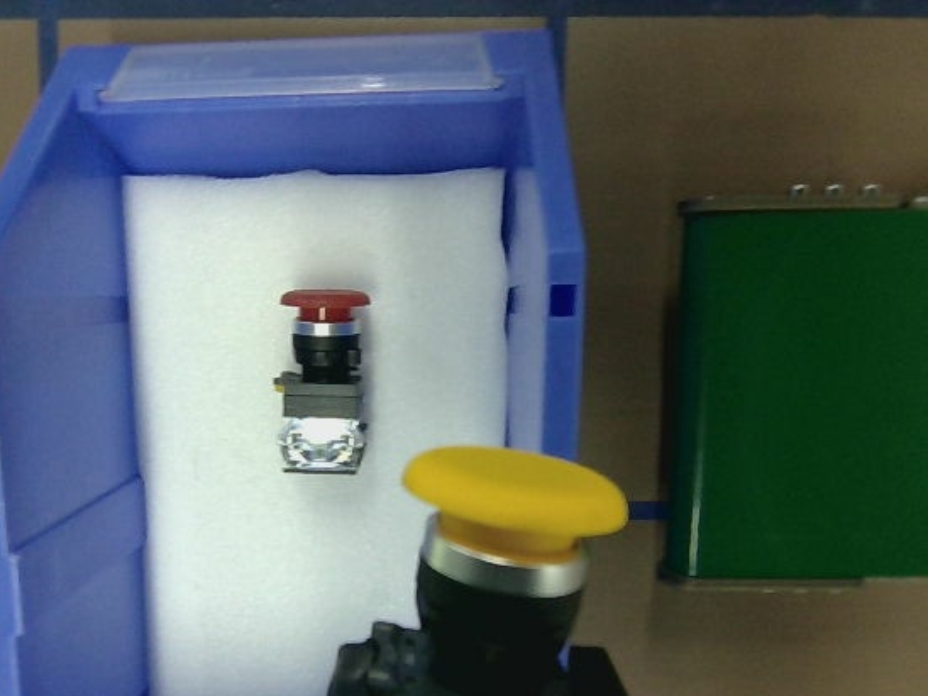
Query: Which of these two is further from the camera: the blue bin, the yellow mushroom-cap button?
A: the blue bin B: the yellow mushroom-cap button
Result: A
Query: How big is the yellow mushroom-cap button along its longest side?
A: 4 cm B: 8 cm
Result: A
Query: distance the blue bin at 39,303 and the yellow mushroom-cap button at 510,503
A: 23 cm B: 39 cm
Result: A
